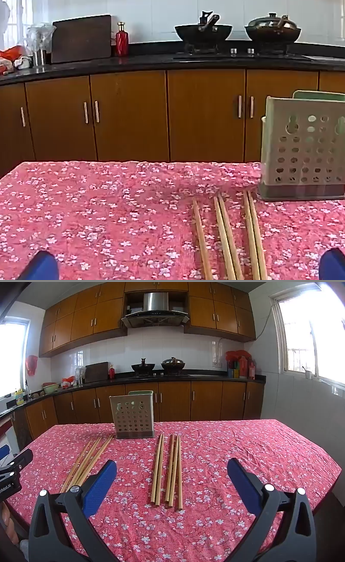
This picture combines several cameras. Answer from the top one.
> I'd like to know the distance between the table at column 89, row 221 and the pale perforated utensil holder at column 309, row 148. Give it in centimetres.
31.0 centimetres
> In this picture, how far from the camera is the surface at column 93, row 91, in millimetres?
1569 millimetres
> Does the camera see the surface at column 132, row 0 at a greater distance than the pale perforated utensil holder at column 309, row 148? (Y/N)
Y
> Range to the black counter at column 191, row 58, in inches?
62.9 inches
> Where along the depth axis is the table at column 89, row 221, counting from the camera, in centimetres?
39.0 centimetres
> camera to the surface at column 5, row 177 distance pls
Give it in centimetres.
53.4 centimetres
